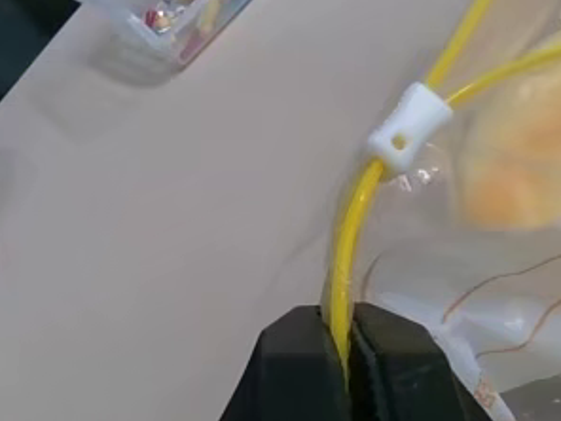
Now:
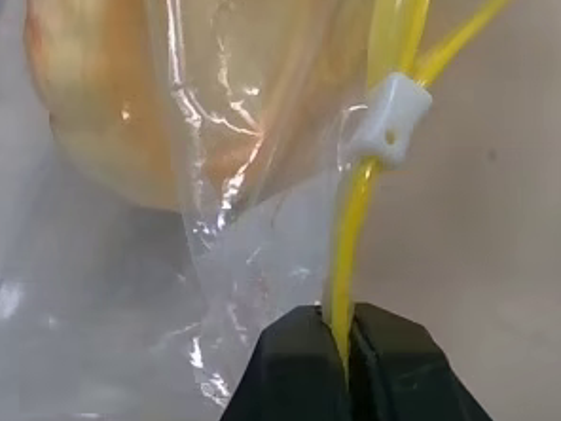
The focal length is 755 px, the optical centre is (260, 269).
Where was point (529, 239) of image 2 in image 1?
out of view
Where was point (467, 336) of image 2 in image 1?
out of view
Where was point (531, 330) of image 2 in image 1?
out of view
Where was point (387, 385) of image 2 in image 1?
on the gripper
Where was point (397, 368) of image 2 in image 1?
on the gripper
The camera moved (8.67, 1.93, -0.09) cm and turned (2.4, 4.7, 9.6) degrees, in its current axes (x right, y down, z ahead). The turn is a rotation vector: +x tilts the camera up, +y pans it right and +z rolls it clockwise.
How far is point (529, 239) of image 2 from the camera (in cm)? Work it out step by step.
Match in image 1: out of view, so can't triangulate
Estimated depth ≈ 15.0 cm
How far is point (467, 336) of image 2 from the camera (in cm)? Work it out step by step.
Match in image 1: out of view, so can't triangulate
Estimated depth ≈ 14.7 cm
